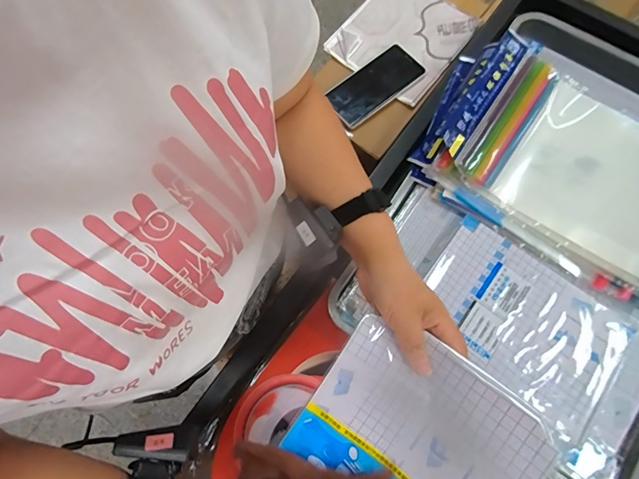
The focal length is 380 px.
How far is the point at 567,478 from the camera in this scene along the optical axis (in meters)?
0.46

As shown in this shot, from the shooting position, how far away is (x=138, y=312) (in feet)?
0.70

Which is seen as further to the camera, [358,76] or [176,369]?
[358,76]

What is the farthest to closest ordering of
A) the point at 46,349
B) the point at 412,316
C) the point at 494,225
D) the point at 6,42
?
the point at 494,225 > the point at 412,316 > the point at 46,349 > the point at 6,42

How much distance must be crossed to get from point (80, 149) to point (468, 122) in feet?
1.56

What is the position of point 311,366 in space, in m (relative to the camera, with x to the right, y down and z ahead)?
(-0.012, 0.168, 0.521)

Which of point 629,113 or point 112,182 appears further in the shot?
point 629,113

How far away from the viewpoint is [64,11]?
5.56 inches

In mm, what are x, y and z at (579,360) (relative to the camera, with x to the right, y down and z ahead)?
(306, 142, 490)

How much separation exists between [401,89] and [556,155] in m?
0.23

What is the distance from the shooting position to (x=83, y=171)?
168mm

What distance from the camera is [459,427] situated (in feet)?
1.17

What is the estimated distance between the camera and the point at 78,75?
154 mm

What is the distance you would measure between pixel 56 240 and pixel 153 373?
0.11 meters

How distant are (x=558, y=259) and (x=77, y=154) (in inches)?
21.74

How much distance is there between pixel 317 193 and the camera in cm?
39.0

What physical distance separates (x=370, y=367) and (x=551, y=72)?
1.515ft

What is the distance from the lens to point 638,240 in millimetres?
504

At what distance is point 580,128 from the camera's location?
0.54 meters

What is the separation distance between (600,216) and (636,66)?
0.29m

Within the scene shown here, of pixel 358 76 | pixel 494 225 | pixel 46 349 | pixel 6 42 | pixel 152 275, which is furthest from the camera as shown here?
pixel 358 76

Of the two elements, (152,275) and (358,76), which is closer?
(152,275)

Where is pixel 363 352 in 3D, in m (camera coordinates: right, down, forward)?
(0.040, 0.108, 0.380)
